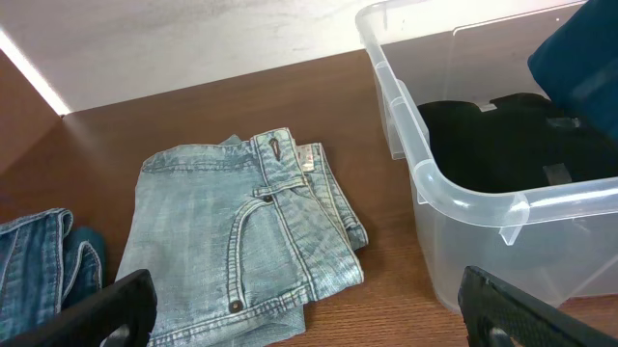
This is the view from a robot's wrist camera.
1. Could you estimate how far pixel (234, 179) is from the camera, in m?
0.322 m
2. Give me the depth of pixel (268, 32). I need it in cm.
55.9 cm
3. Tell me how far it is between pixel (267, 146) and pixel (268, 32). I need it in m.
0.319 m
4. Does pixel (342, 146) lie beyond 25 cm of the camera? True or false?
true
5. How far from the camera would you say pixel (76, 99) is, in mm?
653 mm
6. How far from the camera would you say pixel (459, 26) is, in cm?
31.4 cm
